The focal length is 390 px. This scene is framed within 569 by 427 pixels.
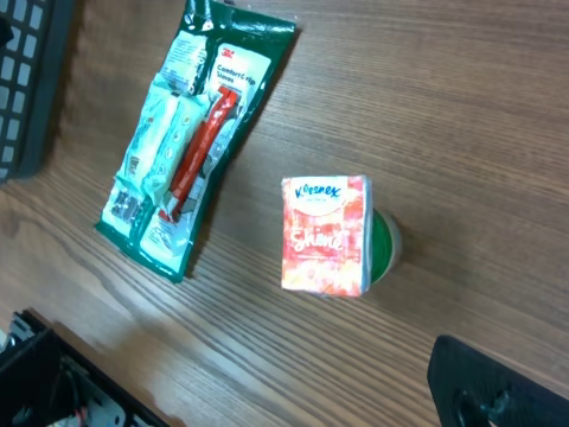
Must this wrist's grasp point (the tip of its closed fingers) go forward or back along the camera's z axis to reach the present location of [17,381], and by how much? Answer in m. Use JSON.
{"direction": "back", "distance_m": 0.022}

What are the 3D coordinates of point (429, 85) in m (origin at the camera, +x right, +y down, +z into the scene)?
(0.117, -0.104, 0.326)

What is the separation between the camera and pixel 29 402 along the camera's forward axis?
0.255 ft

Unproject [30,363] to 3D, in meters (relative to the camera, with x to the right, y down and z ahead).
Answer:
(-0.055, 0.033, 0.078)

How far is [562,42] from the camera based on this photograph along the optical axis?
0.294 metres

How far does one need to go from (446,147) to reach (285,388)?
0.259 m

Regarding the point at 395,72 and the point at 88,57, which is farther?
the point at 88,57

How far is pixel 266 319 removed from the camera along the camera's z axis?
0.378 meters

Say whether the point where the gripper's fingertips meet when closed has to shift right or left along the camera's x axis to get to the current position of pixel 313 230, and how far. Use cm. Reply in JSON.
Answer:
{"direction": "right", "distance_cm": 2.8}

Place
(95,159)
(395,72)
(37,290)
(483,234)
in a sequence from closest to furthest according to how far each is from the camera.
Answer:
1. (483,234)
2. (395,72)
3. (95,159)
4. (37,290)

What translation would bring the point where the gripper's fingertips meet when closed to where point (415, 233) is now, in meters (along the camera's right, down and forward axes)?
(0.117, -0.019, 0.234)

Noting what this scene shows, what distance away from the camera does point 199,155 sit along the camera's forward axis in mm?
383

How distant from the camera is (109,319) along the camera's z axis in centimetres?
46.0

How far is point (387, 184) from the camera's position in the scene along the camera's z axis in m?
0.337

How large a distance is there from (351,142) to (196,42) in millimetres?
203

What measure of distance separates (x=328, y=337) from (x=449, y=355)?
0.905 feet

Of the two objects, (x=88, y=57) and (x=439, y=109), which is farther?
(x=88, y=57)

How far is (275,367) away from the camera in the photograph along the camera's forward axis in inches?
14.67

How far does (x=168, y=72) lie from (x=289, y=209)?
261 mm

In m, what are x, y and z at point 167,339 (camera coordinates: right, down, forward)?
(-0.133, 0.143, 0.424)

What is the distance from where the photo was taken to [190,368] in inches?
16.22

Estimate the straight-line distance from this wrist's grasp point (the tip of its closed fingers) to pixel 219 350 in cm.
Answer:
32.7

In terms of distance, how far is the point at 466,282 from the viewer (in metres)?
0.313

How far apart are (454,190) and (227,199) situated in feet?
0.687

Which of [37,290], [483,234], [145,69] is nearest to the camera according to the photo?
[483,234]

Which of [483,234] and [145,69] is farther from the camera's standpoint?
[145,69]

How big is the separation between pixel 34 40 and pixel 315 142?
391 mm
